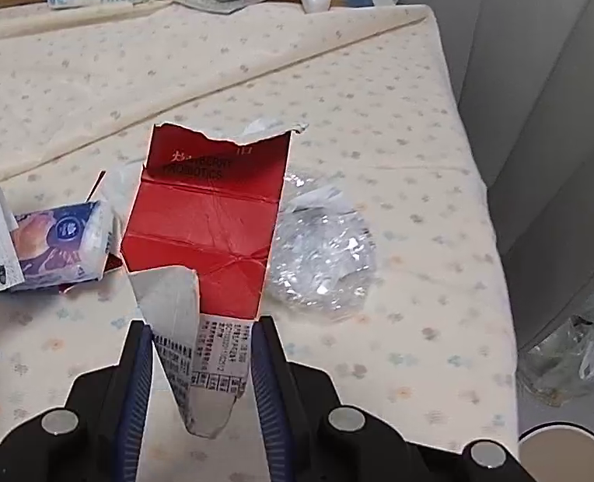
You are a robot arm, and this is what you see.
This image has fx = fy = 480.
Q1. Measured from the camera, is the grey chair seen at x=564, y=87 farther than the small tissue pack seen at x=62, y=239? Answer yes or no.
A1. Yes

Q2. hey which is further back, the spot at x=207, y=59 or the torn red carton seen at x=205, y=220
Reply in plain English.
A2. The spot at x=207, y=59 is the more distant one.

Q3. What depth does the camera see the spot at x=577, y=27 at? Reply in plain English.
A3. Maybe 50.9 centimeters.

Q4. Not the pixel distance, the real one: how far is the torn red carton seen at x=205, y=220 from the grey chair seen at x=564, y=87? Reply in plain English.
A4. I get 58.1 centimeters.

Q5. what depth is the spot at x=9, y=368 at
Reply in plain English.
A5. Roughly 20.9 centimeters from the viewpoint.

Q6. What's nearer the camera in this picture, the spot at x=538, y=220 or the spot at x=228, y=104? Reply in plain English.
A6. The spot at x=228, y=104, by the look of it.

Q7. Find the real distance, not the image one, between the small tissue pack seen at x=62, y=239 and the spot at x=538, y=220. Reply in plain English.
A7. Around 56.8 centimeters.

